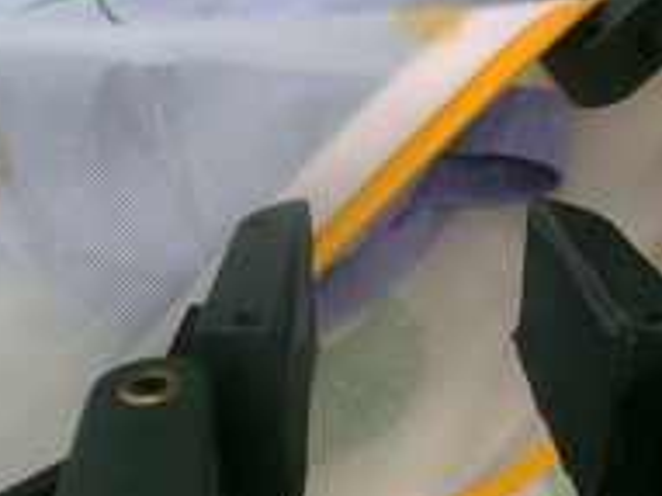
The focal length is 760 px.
Q1. Is a purple cloth visible? True or false?
A1. true

Q2. Distance between the spot at (559, 78) and the spot at (438, 397) please
[mm] Answer in a sentence.
A2. The distance separating the spot at (559, 78) and the spot at (438, 397) is roughly 88 mm.

